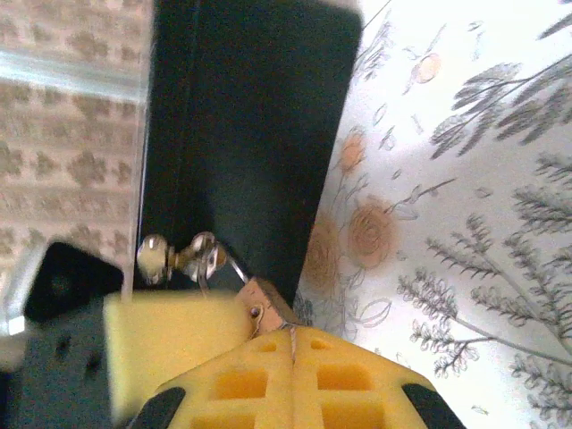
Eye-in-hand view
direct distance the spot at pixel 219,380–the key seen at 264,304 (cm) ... 3.8
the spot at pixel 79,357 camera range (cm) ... 9.3
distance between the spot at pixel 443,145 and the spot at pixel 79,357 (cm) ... 12.4
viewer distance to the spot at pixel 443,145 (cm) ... 11.2
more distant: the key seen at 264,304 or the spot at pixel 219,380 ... key seen at 264,304
